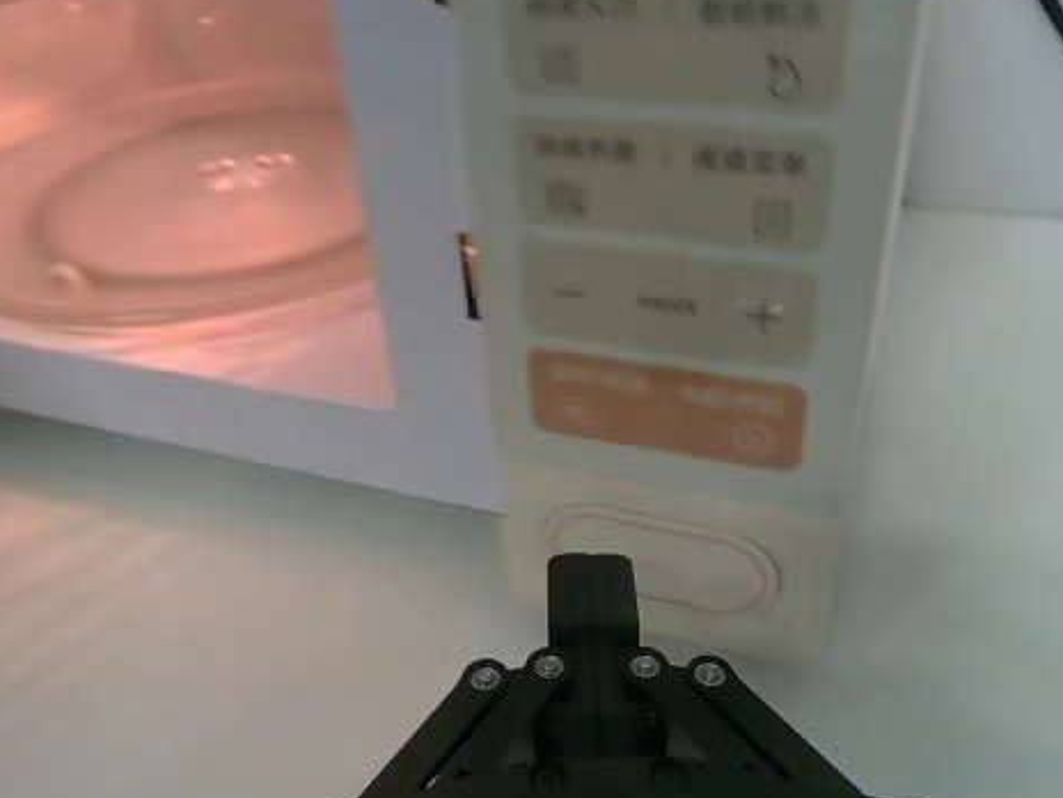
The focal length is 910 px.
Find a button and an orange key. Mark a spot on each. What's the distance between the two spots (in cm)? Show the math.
Button: at (665, 560), depth: about 21.4 cm
Orange key: at (670, 409), depth: about 19.1 cm
Offset in the image plane: about 4.0 cm
Depth offset = 21.4 - 19.1 = 2.3 cm
Distance = sqrt(offset in the image plane^2 + depth offset^2) = sqrt(4.0^2 + 2.3^2) = 4.6 cm
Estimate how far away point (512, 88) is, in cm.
16.6
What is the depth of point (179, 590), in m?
0.270
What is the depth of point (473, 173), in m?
0.177
